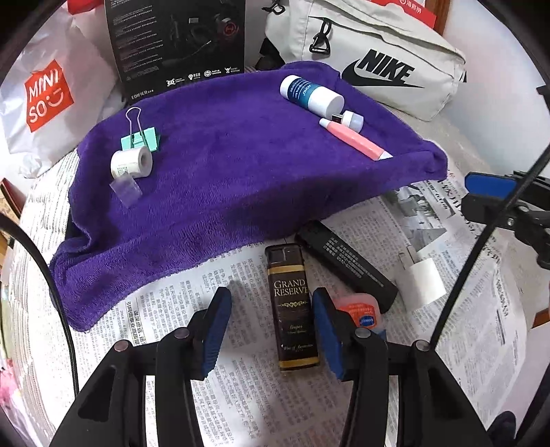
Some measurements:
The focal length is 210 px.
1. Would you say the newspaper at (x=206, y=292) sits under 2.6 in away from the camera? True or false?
false
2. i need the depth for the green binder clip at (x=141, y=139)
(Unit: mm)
about 167 mm
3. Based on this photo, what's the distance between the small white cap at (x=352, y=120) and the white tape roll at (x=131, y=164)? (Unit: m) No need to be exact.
about 0.22 m
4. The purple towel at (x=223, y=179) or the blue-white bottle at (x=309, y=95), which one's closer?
the purple towel
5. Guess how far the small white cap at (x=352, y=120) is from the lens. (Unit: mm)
about 188 mm
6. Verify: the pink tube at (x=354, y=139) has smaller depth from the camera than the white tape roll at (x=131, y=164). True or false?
false
